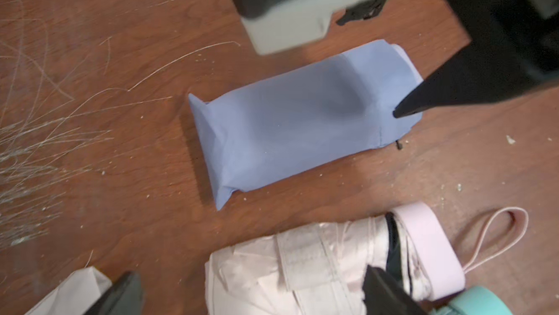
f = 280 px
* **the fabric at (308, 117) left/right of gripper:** Right.
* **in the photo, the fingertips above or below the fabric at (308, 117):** Below.
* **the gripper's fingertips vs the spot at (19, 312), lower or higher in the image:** Higher.
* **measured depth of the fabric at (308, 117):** 21 centimeters.
